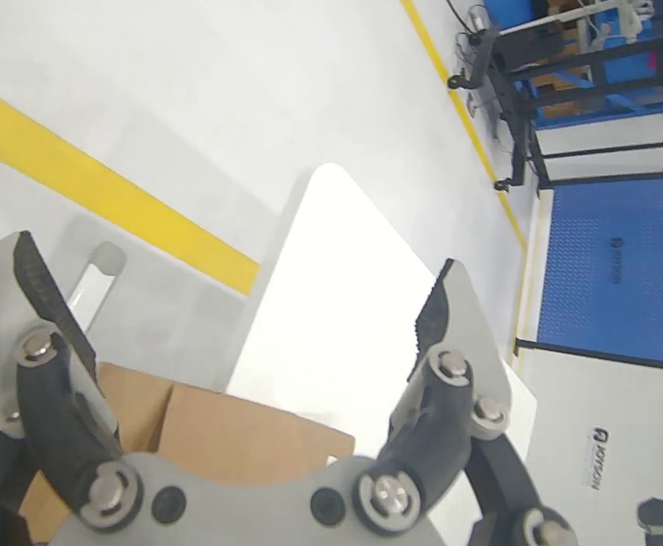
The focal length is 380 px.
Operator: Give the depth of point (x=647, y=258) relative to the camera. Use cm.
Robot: Point (x=647, y=258) sits about 323.0 centimeters away.
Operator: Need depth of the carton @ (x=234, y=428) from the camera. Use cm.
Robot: 22.7 centimeters, roughly.
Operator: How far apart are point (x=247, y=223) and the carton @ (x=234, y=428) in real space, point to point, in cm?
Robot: Somewhere around 83.7 centimeters.
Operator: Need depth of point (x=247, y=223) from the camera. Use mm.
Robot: It's 1012 millimeters away.
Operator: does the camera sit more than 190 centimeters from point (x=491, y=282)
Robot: Yes
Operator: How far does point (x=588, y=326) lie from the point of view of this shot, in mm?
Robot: The camera is 3266 millimeters from point (x=588, y=326).
